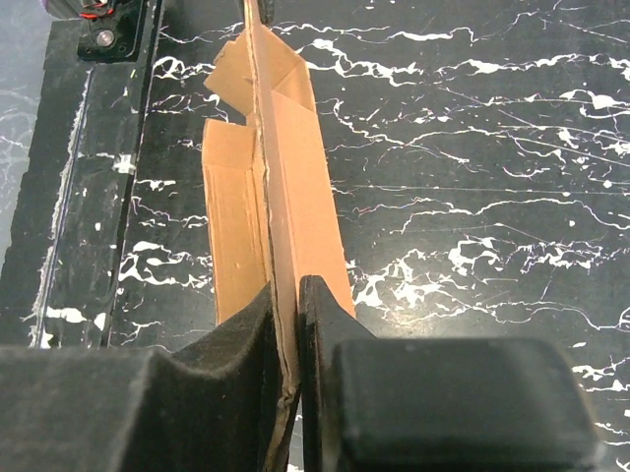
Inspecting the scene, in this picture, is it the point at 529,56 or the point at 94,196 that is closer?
the point at 529,56

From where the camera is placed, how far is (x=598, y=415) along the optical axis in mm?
300

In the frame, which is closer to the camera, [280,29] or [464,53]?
[464,53]

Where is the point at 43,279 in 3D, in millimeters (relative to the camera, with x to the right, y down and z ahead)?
(-268, 40, 378)

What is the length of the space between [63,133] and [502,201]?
0.451m

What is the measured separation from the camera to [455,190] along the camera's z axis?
1.151 feet

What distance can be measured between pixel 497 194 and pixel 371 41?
0.199m

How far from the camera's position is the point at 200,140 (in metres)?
0.391

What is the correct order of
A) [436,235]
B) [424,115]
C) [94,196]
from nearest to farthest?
1. [436,235]
2. [424,115]
3. [94,196]

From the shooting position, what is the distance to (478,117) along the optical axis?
36.2 cm

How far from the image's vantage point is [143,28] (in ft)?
1.412

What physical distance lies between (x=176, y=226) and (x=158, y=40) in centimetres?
21.7

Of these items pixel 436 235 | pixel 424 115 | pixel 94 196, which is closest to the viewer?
pixel 436 235

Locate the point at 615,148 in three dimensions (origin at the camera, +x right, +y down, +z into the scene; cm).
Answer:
(26.8, -8.1, 34.2)

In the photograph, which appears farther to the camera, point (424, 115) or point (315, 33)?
point (315, 33)

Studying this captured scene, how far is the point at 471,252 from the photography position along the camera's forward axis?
33.8cm

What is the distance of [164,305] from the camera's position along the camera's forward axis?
1.180 feet

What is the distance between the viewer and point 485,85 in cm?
36.9

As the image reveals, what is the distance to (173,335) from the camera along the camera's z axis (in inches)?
13.88

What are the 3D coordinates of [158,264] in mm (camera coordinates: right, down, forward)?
(-150, 23, 369)

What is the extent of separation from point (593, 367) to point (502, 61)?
28.6cm

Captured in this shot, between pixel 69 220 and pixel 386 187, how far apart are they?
322mm

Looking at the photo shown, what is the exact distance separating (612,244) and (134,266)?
0.430 metres
